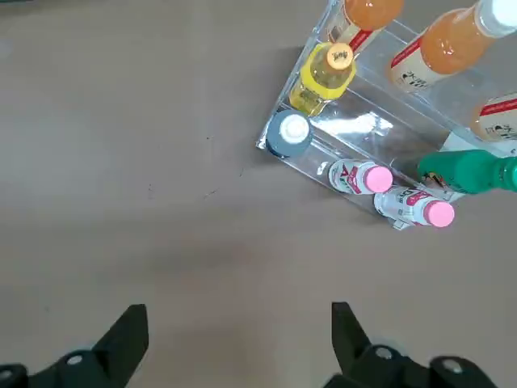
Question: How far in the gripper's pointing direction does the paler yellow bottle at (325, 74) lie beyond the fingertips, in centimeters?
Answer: 22.2

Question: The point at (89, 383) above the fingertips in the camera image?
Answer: no

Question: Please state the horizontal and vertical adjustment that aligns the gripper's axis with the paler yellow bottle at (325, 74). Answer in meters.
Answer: right by 0.083, up by 0.168

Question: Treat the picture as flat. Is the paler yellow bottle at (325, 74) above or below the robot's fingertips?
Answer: above

